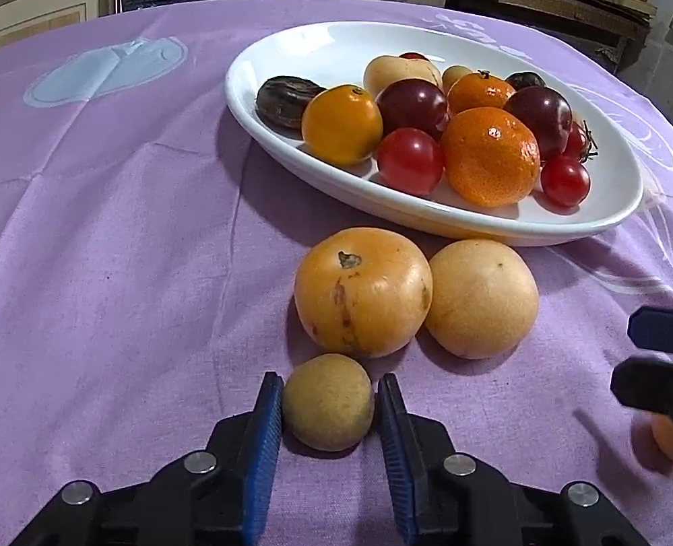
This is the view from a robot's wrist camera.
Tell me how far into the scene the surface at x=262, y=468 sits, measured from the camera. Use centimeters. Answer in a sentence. The depth of the surface at x=262, y=468 is 8.3 cm.
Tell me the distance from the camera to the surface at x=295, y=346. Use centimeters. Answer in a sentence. The surface at x=295, y=346 is at a depth of 14.1 cm.
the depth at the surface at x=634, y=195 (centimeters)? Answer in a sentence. The camera is separated from the surface at x=634, y=195 by 17.1 cm.
